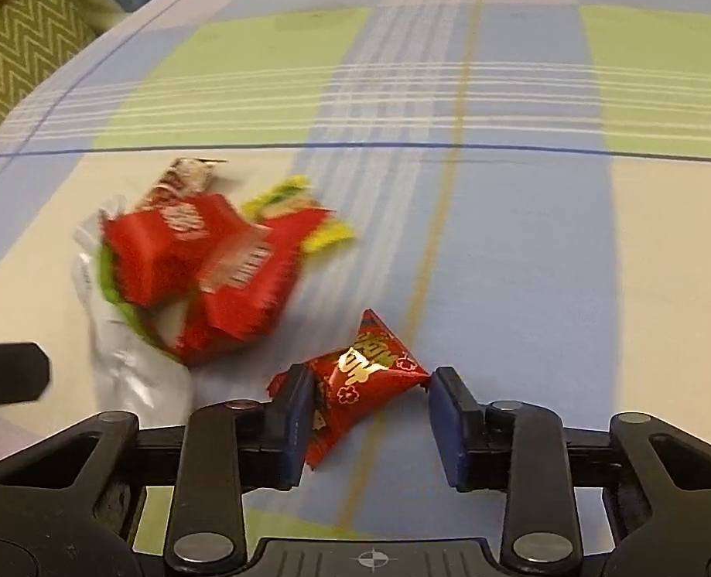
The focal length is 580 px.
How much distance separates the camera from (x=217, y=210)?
0.750 feet

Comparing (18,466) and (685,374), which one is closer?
(18,466)

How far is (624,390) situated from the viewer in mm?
165

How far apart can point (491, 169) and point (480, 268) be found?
5.8cm

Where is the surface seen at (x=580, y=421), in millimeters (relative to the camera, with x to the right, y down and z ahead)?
(67, 41, 162)

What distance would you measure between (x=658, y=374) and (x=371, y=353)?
0.092 m

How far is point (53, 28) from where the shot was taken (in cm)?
95.4

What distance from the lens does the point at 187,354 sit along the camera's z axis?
0.625ft

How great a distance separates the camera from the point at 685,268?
18.9 cm

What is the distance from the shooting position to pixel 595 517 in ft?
0.418

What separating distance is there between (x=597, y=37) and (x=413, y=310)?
0.230 meters

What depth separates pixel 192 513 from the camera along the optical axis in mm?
66

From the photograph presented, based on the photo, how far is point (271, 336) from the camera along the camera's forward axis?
0.208 m

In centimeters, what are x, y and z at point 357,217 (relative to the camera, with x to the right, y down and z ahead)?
(0.1, -2.9, 24.1)

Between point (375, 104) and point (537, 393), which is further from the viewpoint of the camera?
point (375, 104)

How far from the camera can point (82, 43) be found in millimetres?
1002

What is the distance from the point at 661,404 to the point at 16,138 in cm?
43.3

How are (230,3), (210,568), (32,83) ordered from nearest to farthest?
(210,568), (230,3), (32,83)

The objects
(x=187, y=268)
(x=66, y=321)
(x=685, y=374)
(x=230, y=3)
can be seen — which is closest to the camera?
(x=685, y=374)

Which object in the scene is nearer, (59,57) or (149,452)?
(149,452)

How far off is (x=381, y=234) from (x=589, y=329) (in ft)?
0.299

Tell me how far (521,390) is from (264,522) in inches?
3.44

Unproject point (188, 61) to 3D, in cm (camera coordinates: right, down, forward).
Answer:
(-12.3, -16.3, 38.7)
